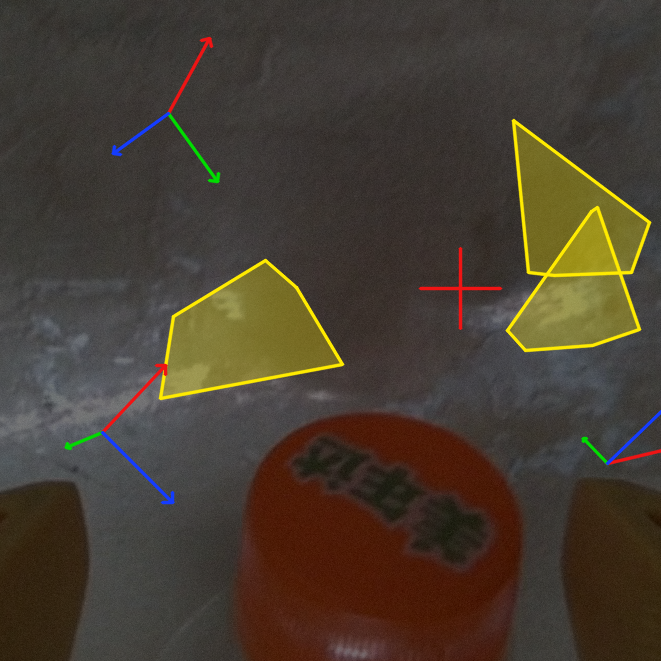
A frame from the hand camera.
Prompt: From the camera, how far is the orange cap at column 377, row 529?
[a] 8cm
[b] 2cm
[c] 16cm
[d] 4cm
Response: [a] 8cm

